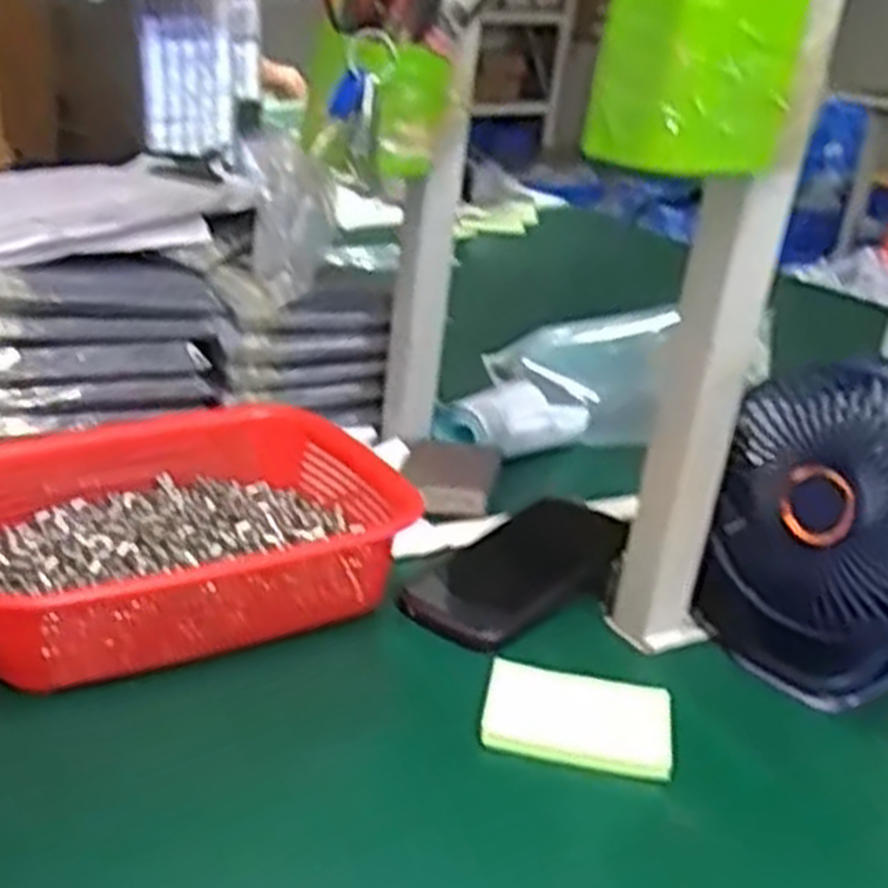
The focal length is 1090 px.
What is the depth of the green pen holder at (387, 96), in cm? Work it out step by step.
Edge pixels: (389, 35), (355, 185)
Real size ≈ 10.2 cm
Size in the image = √((389 - 355)² + (185 - 35)²) = 154 px
Depth = focal length · real size / size in the image = 1090 · 10.2 / 154 = 72.2 cm
